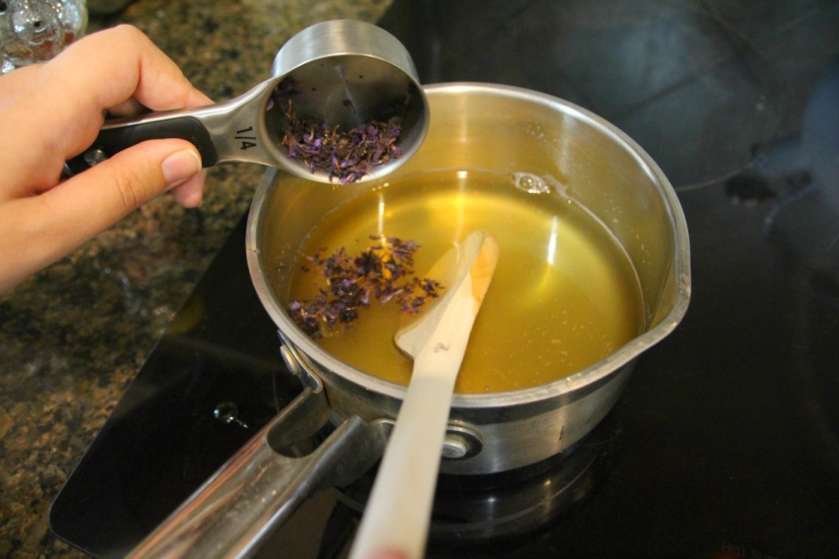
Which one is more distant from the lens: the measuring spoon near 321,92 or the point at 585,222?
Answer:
the point at 585,222
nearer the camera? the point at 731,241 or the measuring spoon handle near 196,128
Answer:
the measuring spoon handle near 196,128
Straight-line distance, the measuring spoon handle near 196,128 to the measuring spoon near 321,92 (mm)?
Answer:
55 millimeters
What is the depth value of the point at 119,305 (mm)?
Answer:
416 millimeters
